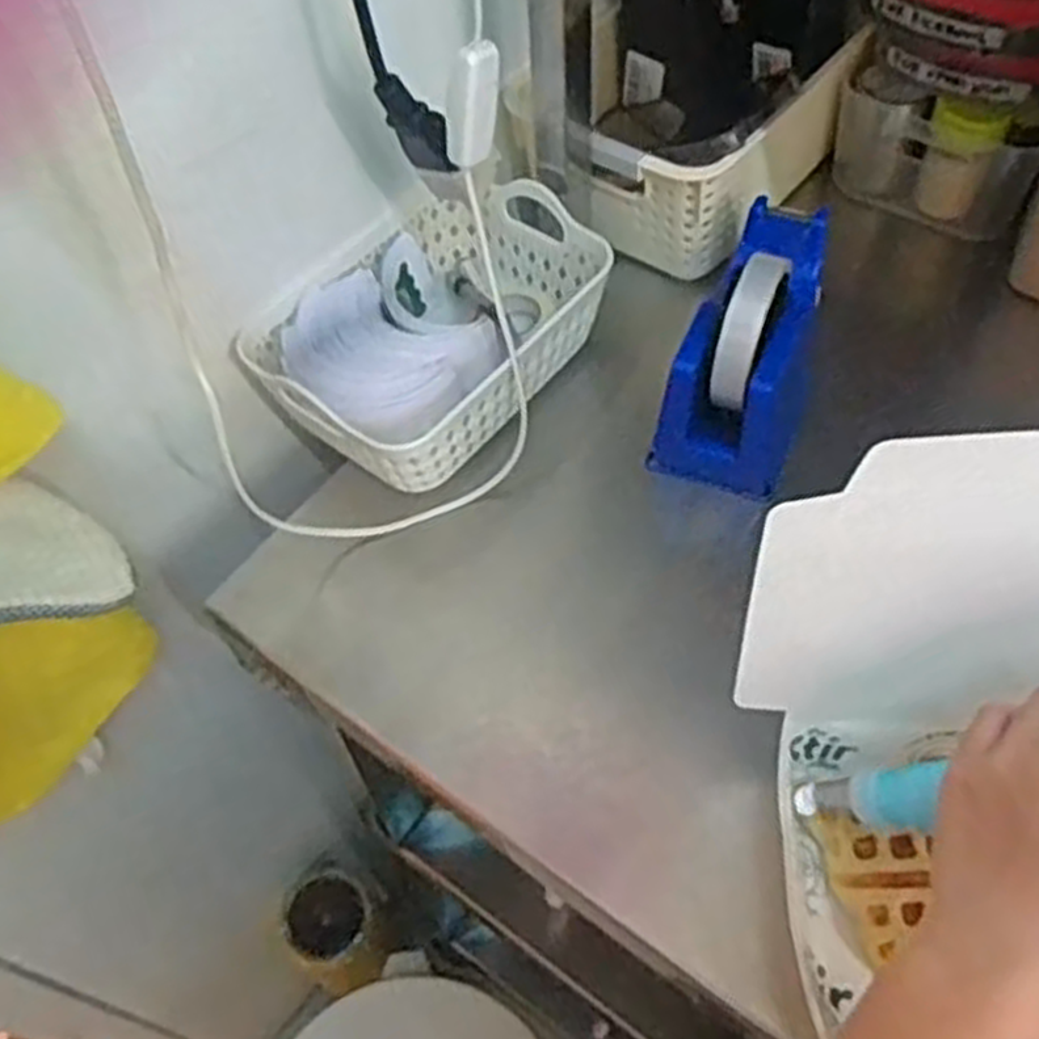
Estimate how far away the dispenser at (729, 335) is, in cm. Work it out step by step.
Edge pixels: (781, 208), (711, 487)
Physical span ~ 16.7 cm
Apparent span = sqrt((781 - 711)**2 + (487 - 208)**2) = 288 px
Focal length ~ 1030 px
Distance = focal length * physical span / apparent span = 1030 * 16.7 / 288 = 59.7 cm
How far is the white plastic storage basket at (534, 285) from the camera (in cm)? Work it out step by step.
Edge pixels: (308, 439), (557, 196)
Physical span ~ 21.2 cm
Apparent span = sqrt((557 - 308)**2 + (439 - 196)**2) = 348 px
Distance = focal length * physical span / apparent span = 1030 * 21.2 / 348 = 62.7 cm
